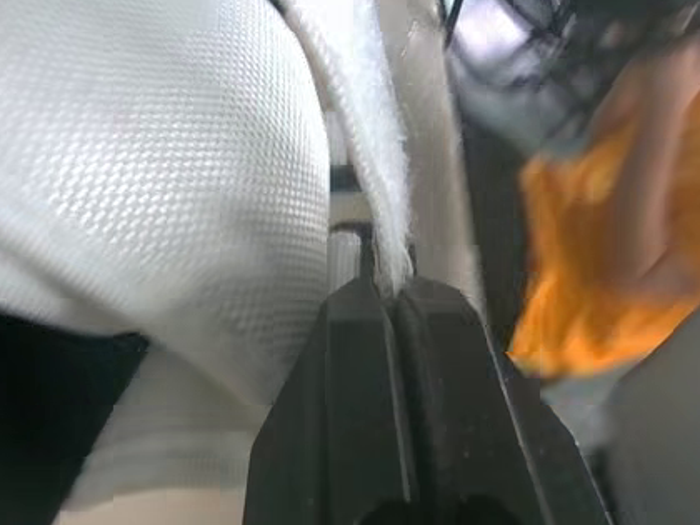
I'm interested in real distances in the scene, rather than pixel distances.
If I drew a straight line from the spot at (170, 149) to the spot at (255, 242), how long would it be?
1.7cm
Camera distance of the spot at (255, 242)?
8.9cm
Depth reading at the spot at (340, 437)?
6.0cm
